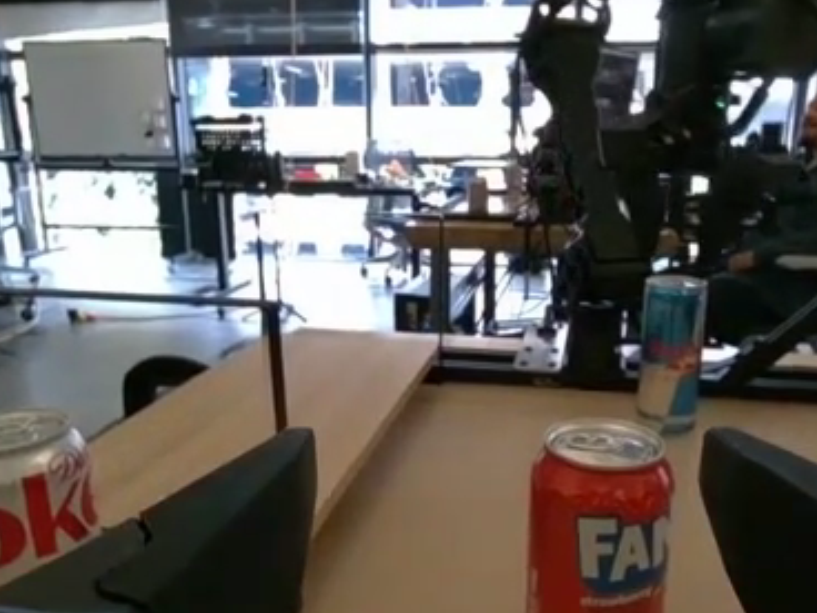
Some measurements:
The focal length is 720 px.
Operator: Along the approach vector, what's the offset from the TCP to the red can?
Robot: About 16.4 cm along the axis.
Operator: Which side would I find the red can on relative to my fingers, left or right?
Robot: right
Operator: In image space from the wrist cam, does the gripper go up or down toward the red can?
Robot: That's a move down.
